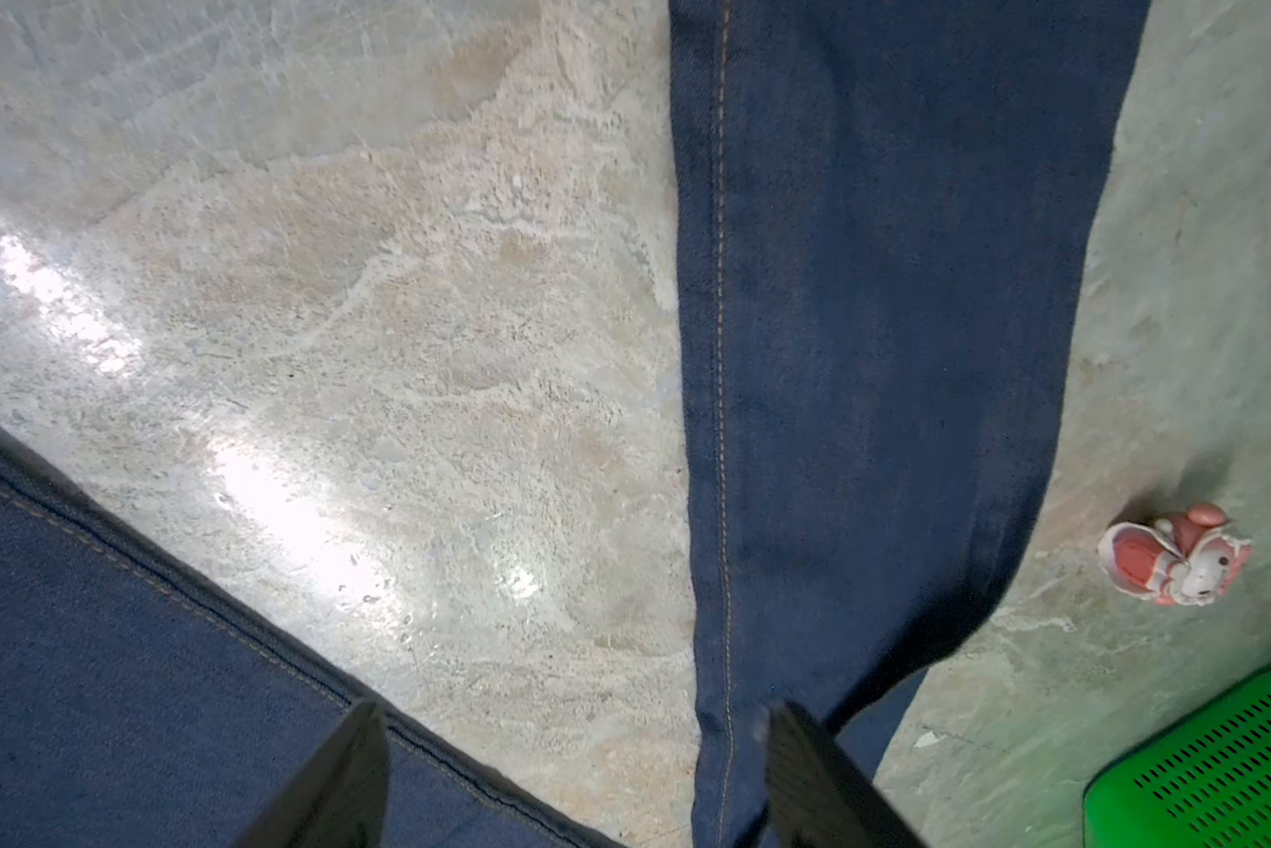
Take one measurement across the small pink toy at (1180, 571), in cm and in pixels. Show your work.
Physical size ~ 4.9 cm
Opposite edges: (1167, 516), (1189, 605)
Apparent size = sqrt((1189 - 1167)**2 + (605 - 516)**2) = 92 px
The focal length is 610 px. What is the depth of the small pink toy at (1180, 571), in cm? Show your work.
Depth = focal length * physical size / apparent size = 610 * 4.9 / 92 = 32.5 cm
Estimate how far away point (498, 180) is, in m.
0.170
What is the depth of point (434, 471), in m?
0.206
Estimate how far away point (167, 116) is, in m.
0.144
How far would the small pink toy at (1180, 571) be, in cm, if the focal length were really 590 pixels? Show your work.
Depth = focal length * physical size / apparent size = 590 * 4.9 / 92 = 31.4 cm
